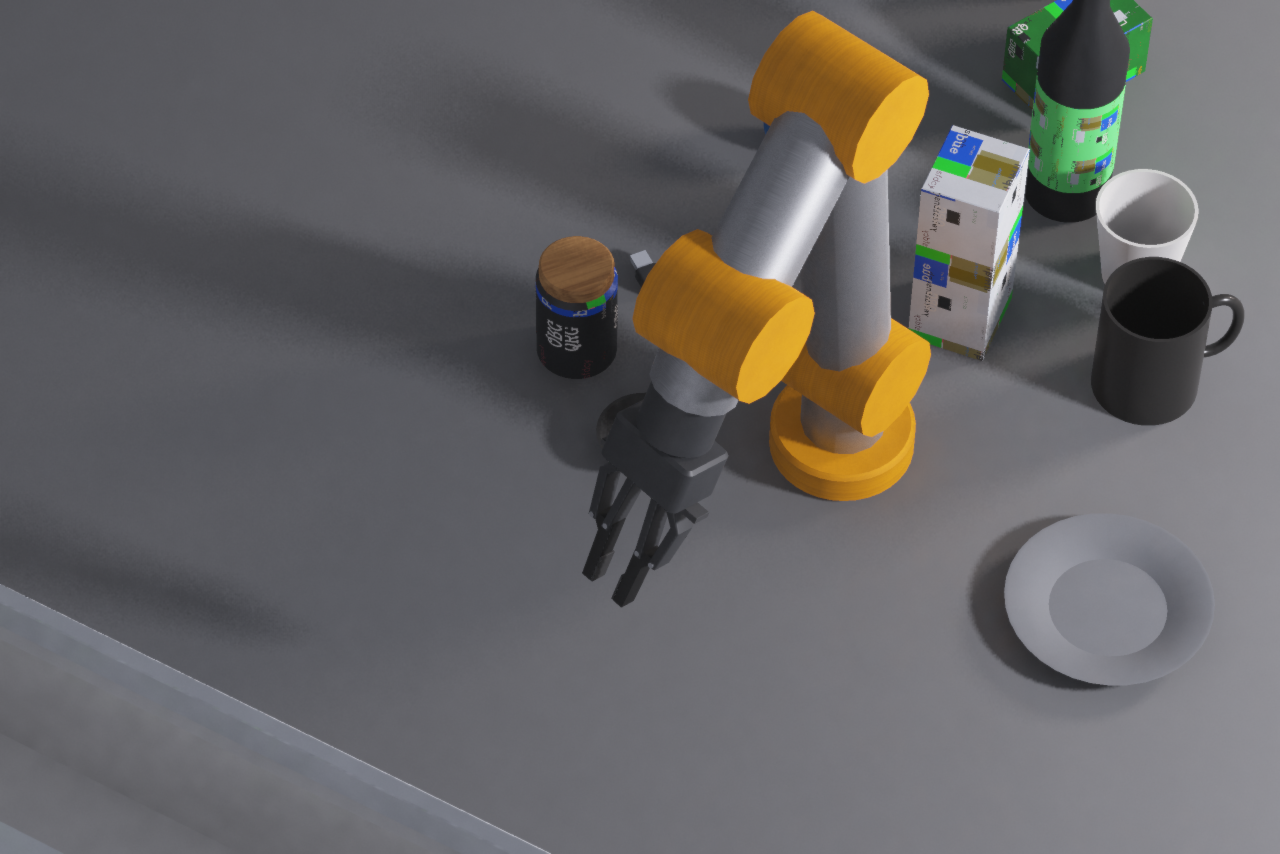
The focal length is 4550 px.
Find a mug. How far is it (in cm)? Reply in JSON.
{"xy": [1155, 339], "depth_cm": 376.4}
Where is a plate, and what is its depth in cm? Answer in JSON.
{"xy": [1109, 599], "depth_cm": 374.0}
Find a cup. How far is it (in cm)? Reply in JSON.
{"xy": [1143, 218], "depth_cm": 394.3}
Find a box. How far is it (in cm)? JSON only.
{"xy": [967, 241], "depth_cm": 377.9}
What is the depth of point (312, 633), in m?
3.72
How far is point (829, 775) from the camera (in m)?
3.64
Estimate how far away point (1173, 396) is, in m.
3.83
